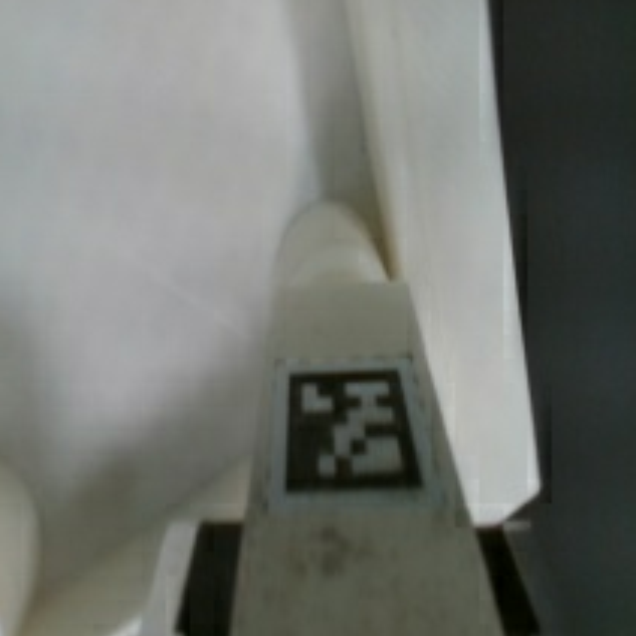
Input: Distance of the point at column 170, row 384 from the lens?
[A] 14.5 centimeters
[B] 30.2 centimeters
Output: [A] 14.5 centimeters
